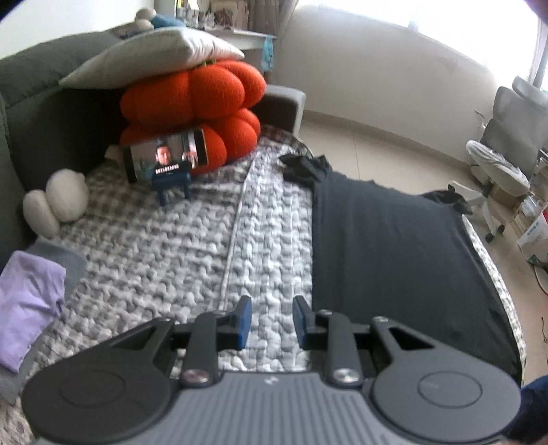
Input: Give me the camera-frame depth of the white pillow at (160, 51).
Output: Approx. 36.1 cm.
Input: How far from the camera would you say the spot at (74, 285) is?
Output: Approx. 31.5 cm.
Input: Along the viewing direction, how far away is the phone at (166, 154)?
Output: Approx. 44.3 cm.
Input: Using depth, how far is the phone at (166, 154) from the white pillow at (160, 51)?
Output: Approx. 21.8 cm.
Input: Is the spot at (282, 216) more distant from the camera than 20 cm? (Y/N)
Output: Y.
